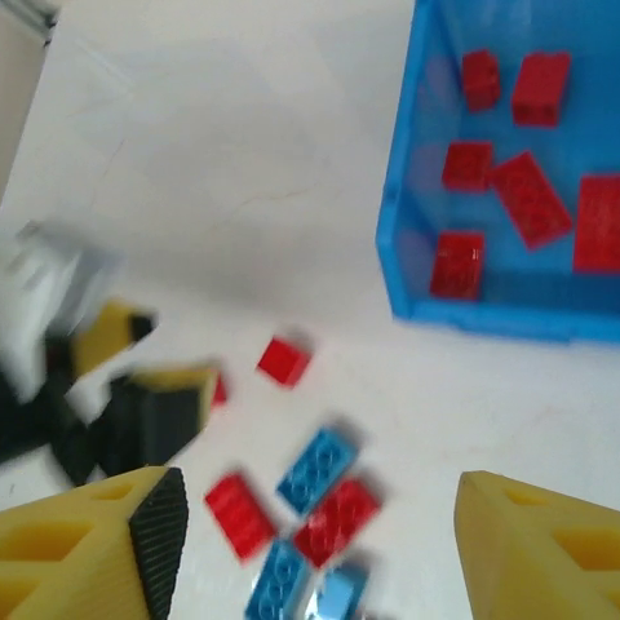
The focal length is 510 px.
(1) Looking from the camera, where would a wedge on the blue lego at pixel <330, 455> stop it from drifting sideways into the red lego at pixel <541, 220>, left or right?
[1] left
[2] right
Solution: [2] right
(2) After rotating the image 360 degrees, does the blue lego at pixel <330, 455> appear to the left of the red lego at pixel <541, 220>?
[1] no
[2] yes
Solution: [2] yes
